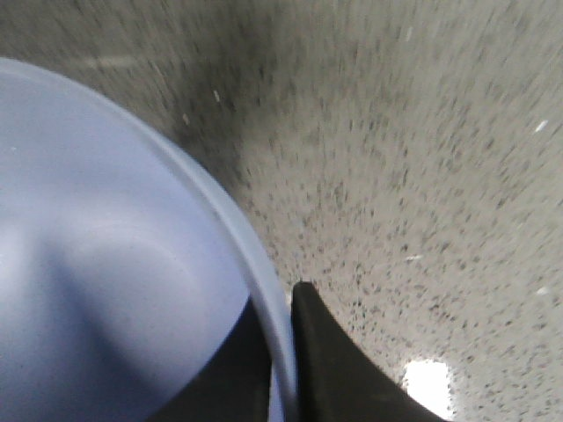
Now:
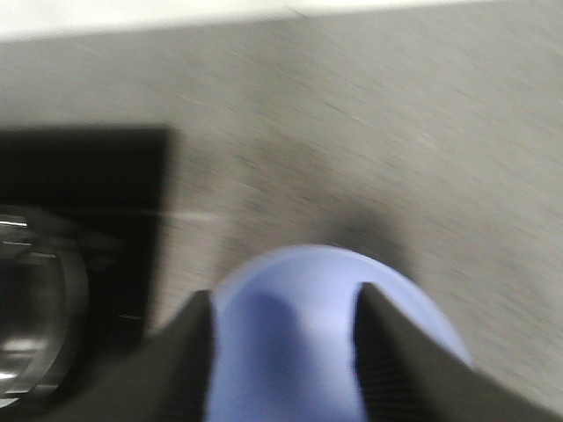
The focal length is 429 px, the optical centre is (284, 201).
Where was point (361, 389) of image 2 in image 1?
on the gripper
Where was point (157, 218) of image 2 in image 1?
out of view
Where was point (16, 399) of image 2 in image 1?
out of view
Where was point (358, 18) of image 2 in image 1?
out of view
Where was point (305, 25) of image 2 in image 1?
out of view
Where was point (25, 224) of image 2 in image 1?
out of view
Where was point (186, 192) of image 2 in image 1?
out of view
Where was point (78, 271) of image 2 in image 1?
out of view
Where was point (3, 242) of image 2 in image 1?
out of view
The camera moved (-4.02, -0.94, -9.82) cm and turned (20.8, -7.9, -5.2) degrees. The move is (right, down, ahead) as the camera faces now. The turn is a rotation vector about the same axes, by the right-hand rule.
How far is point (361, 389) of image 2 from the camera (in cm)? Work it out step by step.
Match in image 1: it moves with the camera, so can't triangulate
Depth ≈ 10.5 cm
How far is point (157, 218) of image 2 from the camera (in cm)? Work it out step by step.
Match in image 1: out of view, so can't triangulate
Depth ≈ 35.2 cm
